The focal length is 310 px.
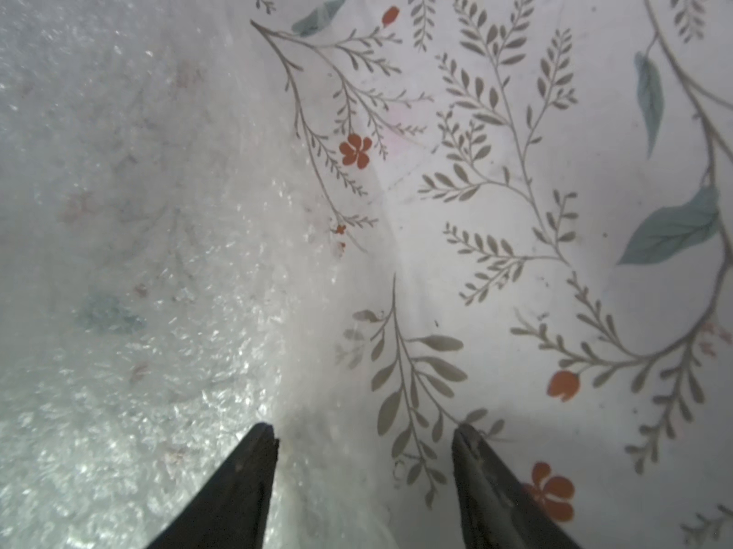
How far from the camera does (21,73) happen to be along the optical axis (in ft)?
0.52

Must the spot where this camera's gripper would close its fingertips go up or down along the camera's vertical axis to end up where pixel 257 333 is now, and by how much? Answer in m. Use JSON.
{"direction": "up", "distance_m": 0.028}

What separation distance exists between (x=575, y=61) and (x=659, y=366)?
0.11 m

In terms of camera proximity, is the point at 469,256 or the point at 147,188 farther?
the point at 147,188

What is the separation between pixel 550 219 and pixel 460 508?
3.69 inches

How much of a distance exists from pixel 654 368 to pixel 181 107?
0.21 metres

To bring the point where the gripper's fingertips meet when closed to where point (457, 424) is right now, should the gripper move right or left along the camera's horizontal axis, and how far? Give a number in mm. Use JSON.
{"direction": "right", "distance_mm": 31}

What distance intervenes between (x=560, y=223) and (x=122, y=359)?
17.4 cm

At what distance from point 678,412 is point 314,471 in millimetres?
115

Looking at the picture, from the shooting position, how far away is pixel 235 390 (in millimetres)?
114

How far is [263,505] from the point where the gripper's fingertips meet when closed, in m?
0.03

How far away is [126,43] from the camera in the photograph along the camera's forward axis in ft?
0.51

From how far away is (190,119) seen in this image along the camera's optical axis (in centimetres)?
14.0

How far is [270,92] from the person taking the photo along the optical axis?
0.14 m

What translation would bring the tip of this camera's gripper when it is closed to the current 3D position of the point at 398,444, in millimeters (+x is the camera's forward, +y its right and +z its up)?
(7, 11, -4)

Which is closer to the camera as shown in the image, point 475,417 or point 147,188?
point 475,417

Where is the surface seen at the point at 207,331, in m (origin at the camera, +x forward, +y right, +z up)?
(0.119, -0.062, -0.020)

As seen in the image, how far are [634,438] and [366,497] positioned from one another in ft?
0.28

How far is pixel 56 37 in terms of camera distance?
161 mm

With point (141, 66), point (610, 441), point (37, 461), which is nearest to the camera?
point (610, 441)

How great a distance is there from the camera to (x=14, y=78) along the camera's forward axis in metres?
0.16

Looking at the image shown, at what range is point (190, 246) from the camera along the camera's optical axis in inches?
5.02

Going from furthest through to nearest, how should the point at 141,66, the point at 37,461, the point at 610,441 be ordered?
the point at 141,66
the point at 37,461
the point at 610,441

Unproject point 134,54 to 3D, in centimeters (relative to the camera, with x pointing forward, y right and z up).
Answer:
(15.2, -11.8, 10.4)

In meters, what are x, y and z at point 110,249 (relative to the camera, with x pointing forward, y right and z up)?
(0.132, -0.112, 0.010)

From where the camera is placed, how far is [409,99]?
12.7cm

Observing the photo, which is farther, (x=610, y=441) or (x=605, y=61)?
(x=605, y=61)
